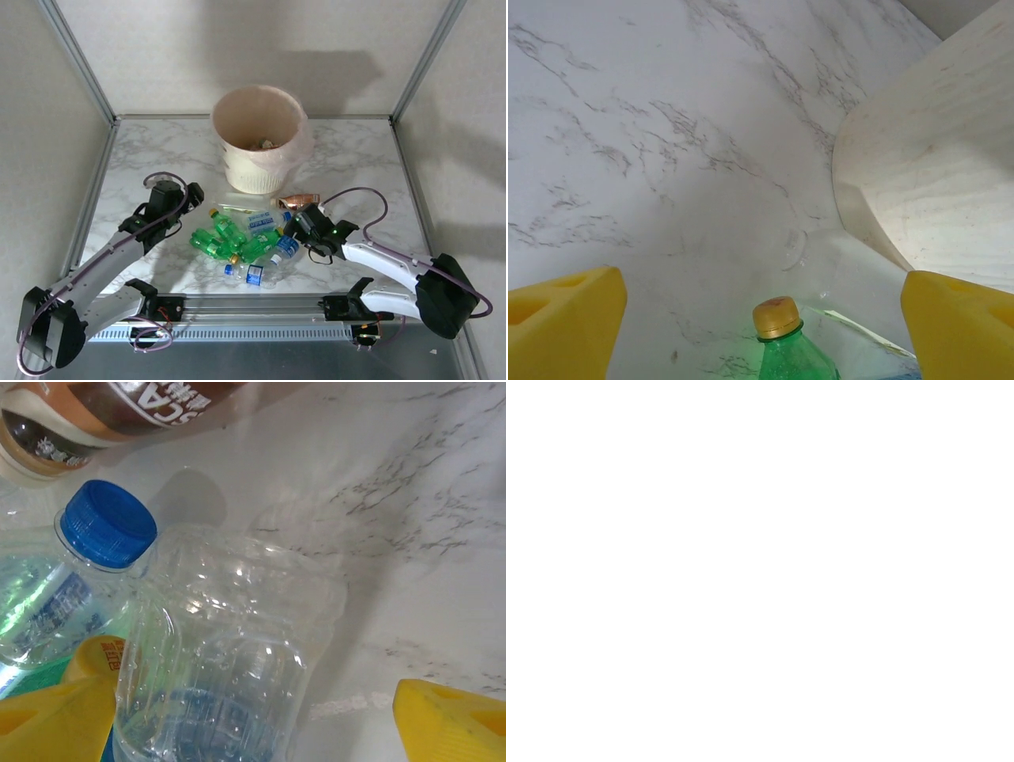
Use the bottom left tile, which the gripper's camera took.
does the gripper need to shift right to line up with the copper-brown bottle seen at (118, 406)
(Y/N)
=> N
